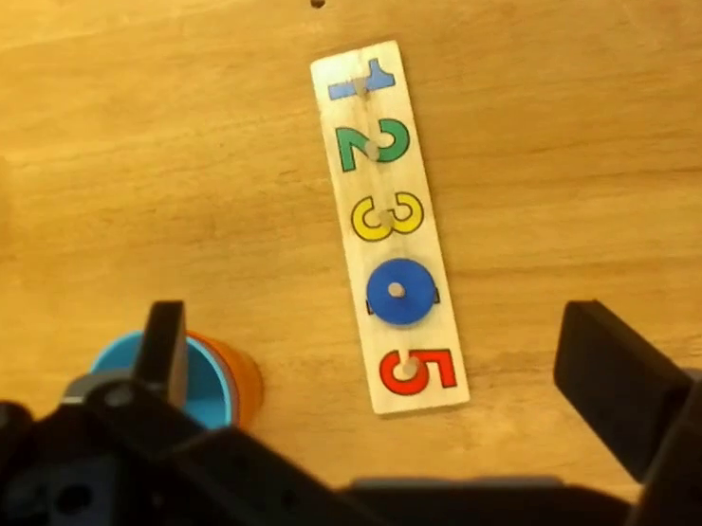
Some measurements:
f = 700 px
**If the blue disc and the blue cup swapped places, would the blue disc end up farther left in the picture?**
yes

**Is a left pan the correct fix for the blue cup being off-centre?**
yes

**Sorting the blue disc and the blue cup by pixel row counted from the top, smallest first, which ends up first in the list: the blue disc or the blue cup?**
the blue disc

